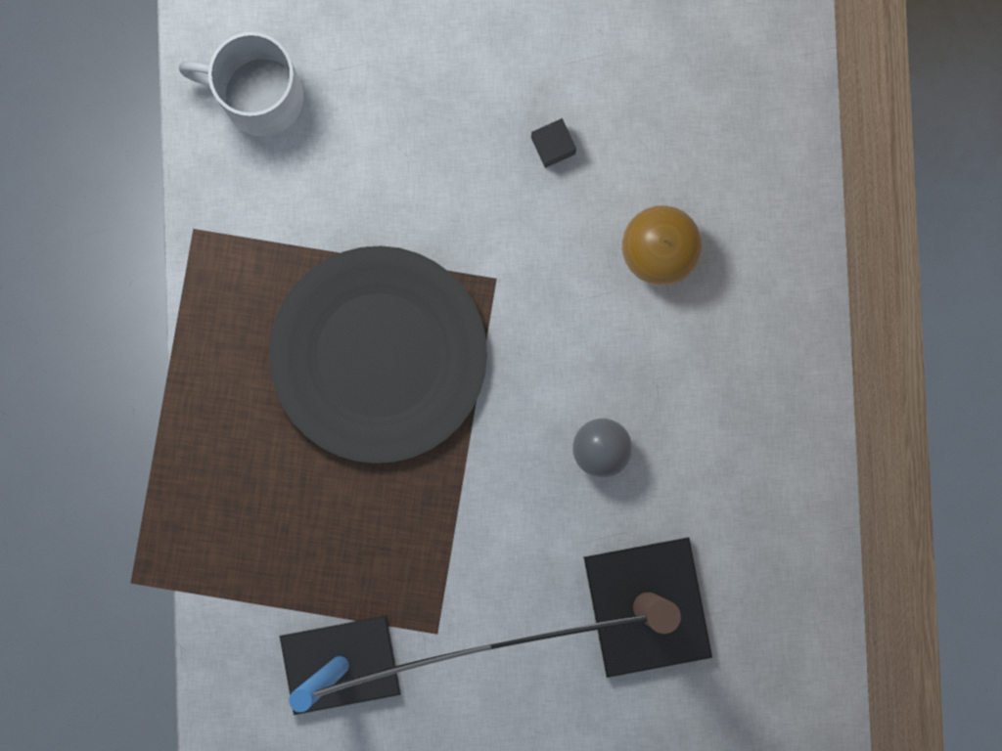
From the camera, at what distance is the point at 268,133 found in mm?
2109

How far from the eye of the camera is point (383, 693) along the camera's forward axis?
2.07 meters

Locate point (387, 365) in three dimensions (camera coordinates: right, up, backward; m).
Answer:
(-0.113, 0.010, -2.101)

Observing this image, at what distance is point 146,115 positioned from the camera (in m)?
3.06

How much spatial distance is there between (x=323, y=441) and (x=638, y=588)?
0.34 m

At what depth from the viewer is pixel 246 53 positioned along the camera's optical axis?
6.846 ft

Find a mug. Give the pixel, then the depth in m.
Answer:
(251, 83), 2.121 m

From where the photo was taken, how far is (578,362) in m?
2.11

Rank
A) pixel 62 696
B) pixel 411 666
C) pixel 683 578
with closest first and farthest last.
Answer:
pixel 411 666, pixel 683 578, pixel 62 696

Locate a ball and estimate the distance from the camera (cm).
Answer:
(602, 448), 204.1 cm

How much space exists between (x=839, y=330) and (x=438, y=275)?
1.321 feet

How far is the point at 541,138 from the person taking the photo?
2.09 meters

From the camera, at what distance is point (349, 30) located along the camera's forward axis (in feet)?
6.99

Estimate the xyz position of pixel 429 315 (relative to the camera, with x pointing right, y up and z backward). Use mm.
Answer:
(-72, 60, -2104)

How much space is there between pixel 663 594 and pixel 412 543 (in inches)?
9.96

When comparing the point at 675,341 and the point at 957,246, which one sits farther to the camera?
the point at 957,246

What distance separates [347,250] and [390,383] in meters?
0.14

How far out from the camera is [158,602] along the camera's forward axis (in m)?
3.02

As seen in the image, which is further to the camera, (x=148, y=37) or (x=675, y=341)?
(x=148, y=37)
